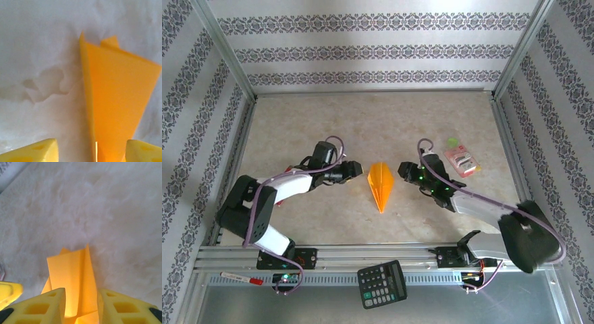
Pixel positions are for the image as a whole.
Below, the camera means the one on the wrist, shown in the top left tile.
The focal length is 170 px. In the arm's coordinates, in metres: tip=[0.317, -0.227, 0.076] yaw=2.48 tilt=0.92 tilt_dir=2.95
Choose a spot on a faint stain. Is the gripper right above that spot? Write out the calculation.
Faint stain: at (46, 84)
Where the gripper would land: (30, 123)
Error right in the image ≈ 0.015 m
Error up in the image ≈ 0.031 m
Image right, in the arm's axes = (cos(yaw), sin(yaw)) = (cos(2.48), sin(2.48)) = (-0.789, 0.614)
Image up, in the arm's axes = (-sin(yaw), cos(yaw)) = (-0.614, -0.789)
Move = error right × image right + error up × image up = 0.015 × (-0.789, 0.614) + 0.031 × (-0.614, -0.789) = (-0.031, -0.015) m
Target = tip + move = (0.317, -0.227) + (-0.031, -0.015) = (0.286, -0.242) m
Distance to move = √((-0.031)² + (-0.015)²) = 0.034 m
Lined up (within 0.02 m)? 0.034 ≥ 0.02, so no
